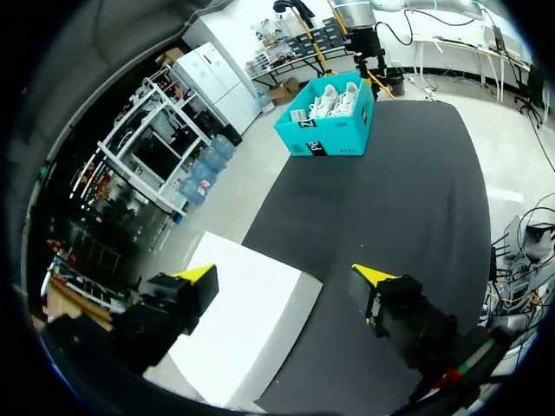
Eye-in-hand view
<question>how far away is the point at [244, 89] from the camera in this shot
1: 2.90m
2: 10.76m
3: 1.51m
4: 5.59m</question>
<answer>1</answer>
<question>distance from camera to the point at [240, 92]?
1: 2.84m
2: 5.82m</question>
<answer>1</answer>
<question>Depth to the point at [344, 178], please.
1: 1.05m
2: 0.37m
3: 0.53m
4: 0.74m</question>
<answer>3</answer>
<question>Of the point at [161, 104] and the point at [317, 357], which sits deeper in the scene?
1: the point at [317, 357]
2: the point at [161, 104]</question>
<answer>2</answer>
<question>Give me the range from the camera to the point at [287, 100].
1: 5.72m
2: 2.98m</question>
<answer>2</answer>
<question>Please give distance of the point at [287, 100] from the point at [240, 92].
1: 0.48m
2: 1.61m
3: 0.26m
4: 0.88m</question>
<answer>4</answer>
